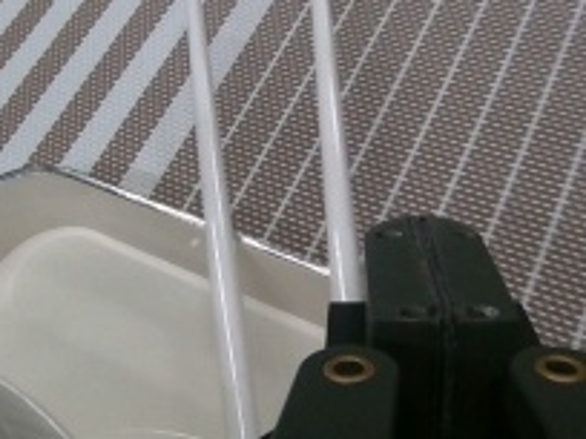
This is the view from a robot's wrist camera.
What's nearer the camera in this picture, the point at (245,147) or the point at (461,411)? The point at (461,411).
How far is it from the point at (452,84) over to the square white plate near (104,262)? ~4.0in.
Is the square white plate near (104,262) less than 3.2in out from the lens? No.
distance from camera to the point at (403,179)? ~6.1in.
